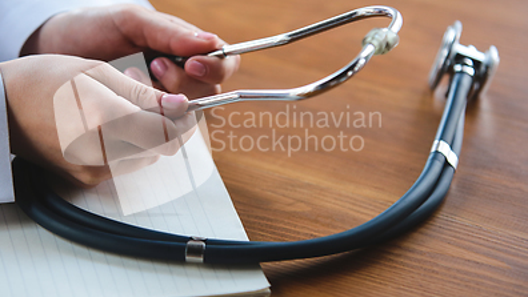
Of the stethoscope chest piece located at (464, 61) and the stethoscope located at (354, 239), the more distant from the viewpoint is the stethoscope chest piece.
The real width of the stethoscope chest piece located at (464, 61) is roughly 5 centimetres.
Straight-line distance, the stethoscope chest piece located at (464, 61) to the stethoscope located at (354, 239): 26 centimetres.
